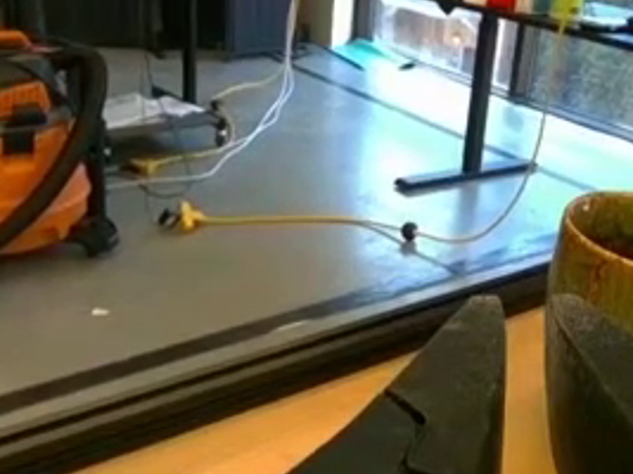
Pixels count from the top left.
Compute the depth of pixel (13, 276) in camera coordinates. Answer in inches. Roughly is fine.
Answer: 96 inches.
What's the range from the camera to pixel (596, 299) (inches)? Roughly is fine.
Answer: 13 inches.
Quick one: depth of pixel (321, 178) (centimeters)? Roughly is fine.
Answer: 335 centimeters.
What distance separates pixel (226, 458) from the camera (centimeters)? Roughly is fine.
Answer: 37 centimeters.
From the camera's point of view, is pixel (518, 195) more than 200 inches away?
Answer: No.
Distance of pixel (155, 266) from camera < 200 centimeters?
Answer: No.
